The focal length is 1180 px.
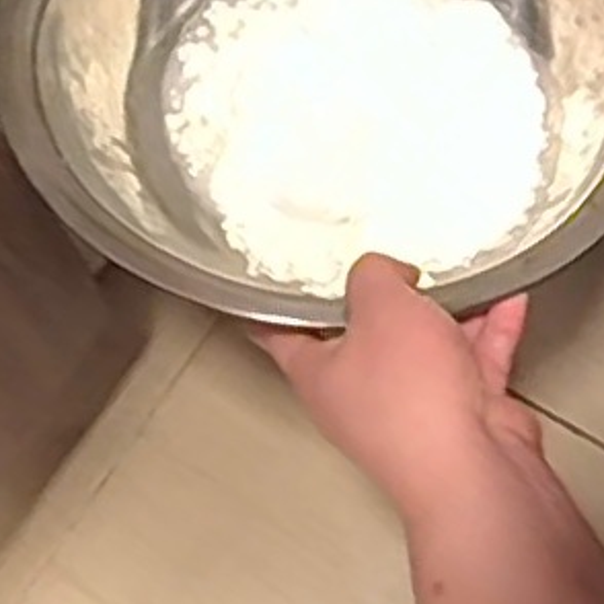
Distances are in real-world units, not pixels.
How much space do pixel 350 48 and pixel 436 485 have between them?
0.986 feet

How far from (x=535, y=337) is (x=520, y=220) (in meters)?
0.21

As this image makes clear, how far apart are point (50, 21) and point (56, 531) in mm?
320

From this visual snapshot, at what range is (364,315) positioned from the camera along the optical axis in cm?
39.2

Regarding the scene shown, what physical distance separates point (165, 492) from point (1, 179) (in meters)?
0.29

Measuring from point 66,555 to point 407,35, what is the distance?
35.8cm

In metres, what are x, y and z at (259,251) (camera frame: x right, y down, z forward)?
(-0.019, -0.023, 0.539)

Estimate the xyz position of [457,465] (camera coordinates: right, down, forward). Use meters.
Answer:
(0.046, 0.048, 0.342)

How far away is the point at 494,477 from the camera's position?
0.34 metres

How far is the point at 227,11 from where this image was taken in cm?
59.0

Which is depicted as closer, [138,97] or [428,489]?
[428,489]

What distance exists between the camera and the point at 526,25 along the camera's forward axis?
22.34 inches

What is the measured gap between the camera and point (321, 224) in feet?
1.75

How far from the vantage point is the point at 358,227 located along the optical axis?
53.3 cm

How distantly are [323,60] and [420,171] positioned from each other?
75mm

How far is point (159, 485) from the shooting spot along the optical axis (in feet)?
2.33

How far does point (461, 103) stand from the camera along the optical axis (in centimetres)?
57.3

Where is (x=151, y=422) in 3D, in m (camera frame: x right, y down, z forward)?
(-0.093, 0.074, 0.730)

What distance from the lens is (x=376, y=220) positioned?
0.53 meters
